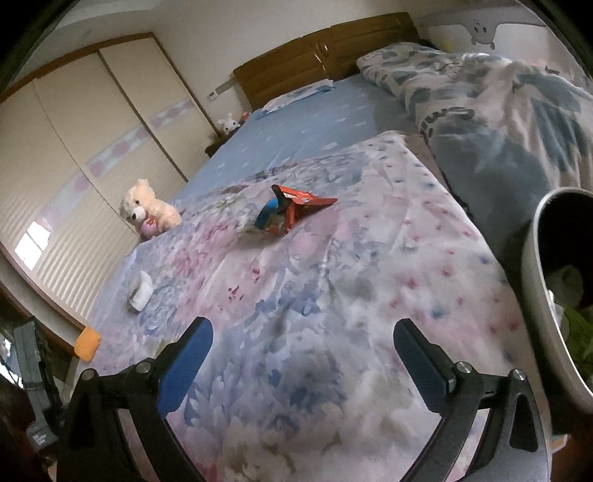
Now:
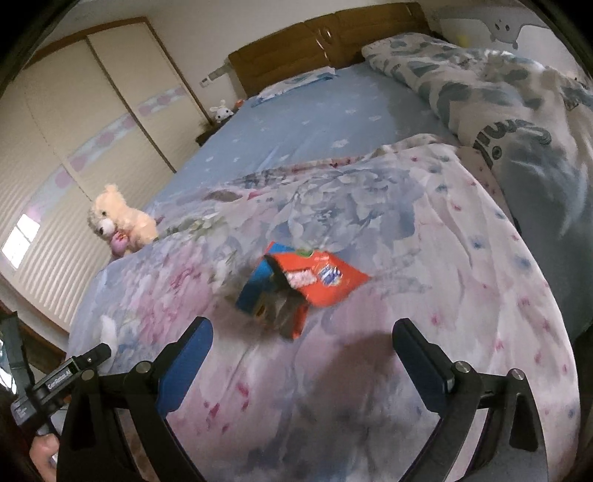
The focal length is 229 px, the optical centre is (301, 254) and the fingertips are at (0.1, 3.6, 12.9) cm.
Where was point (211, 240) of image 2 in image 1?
[234, 208]
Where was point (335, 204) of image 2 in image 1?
[316, 175]
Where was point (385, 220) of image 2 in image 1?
[344, 178]
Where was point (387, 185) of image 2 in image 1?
[348, 161]
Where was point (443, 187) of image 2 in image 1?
[384, 158]
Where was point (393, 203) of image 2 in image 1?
[349, 169]
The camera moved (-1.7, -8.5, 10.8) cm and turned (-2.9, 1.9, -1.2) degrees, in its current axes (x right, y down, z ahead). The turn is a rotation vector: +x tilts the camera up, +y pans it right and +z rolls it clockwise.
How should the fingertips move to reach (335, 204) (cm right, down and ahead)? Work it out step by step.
Match in image 1: (316, 175)
Lens distortion: too large to triangulate
Depth ≈ 20.7 cm
Right of the camera = (x - centre x) × depth / focal length = (335 - 301) × 20.7 / 229 = 3.1 cm
Down from the camera = (y - centre y) × depth / focal length = (204 - 254) × 20.7 / 229 = -4.5 cm
Offset = (right, down, depth) - fingertips = (3.1, -4.5, 20.7) - (0.1, 3.6, 12.9) = (3.0, -8.1, 7.8) cm
Is that point where the fingertips would close? no
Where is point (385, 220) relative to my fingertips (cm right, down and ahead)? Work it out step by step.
Match in image 1: (344, 178)
Lens distortion: too large to triangulate
Depth ≈ 16.9 cm
Right of the camera ≈ 6.5 cm
Down from the camera ≈ -2.6 cm
Offset = (right, down, depth) - fingertips = (6.5, -2.6, 16.9) - (0.1, 3.6, 12.9) = (6.4, -6.2, 4.0) cm
Is that point where the fingertips would close? no
